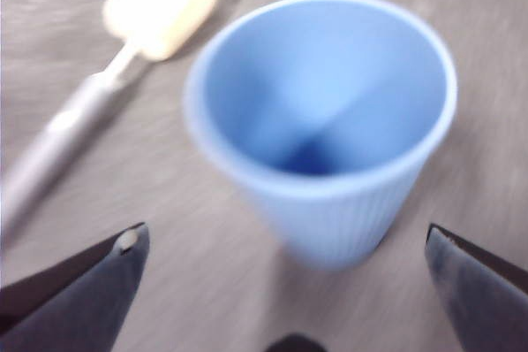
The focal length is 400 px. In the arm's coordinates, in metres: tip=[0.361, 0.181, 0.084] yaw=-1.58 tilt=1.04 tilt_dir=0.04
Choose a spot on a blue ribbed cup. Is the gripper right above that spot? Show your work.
Blue ribbed cup: pixel (320, 99)
Spot straight below the gripper: (289, 233)
Offset right in the image ≈ 0.013 m
Offset up in the image ≈ 0.065 m
Image right, in the arm's axes = (cos(yaw), sin(yaw)) = (cos(-1.58), sin(-1.58)) = (-0.009, -1.000)
Image up, in the arm's axes = (-sin(yaw), cos(yaw)) = (1.000, -0.009)
Move = offset right × image right + offset up × image up = 0.013 × (-0.009, -1.000) + 0.065 × (1.000, -0.009) = (0.065, -0.014) m
Goal = tip + move = (0.361, 0.181) + (0.065, -0.014) = (0.426, 0.167) m
Length of the move = √(0.065² + (-0.014)²) = 0.066 m
Lined up (within 0.02 m)? 0.066 ≥ 0.02, so no
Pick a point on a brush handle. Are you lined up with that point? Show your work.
Brush handle: pixel (46, 157)
Spot straight below the gripper: (289, 233)
Offset right in the image ≈ -0.148 m
Offset up in the image ≈ 0.083 m
Image right, in the arm's axes = (cos(yaw), sin(yaw)) = (cos(-1.58), sin(-1.58)) = (-0.009, -1.000)
Image up, in the arm's axes = (-sin(yaw), cos(yaw)) = (1.000, -0.009)
Move = offset right × image right + offset up × image up = -0.148 × (-0.009, -1.000) + 0.083 × (1.000, -0.009) = (0.084, 0.147) m
Goal = tip + move = (0.361, 0.181) + (0.084, 0.147) = (0.445, 0.328) m
Length of the move = √(0.084² + 0.147²) = 0.169 m
Lined up (within 0.02 m)? 0.169 ≥ 0.02, so no
